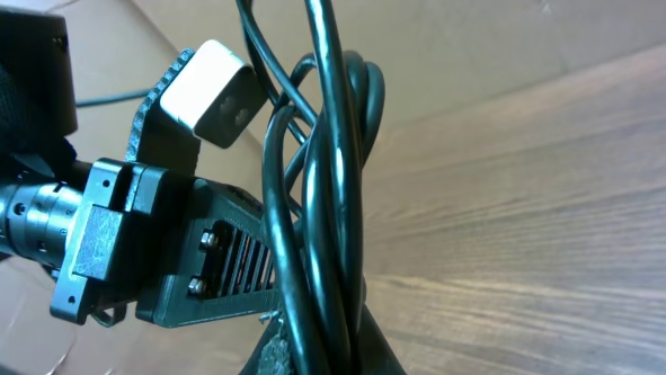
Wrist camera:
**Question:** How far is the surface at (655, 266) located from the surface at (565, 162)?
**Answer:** 168 millimeters

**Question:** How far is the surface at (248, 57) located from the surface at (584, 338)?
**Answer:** 824 millimeters

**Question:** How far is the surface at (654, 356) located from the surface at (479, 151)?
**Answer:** 346 millimeters

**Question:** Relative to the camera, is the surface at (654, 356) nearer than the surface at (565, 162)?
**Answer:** yes

